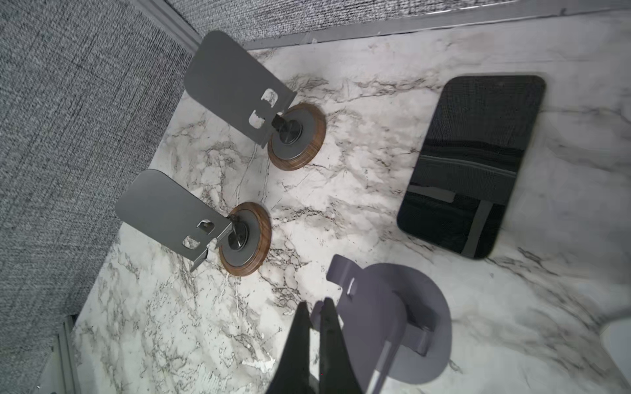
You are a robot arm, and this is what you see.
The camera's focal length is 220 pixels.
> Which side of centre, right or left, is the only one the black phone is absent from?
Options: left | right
left
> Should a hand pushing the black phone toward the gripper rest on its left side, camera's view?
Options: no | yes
no
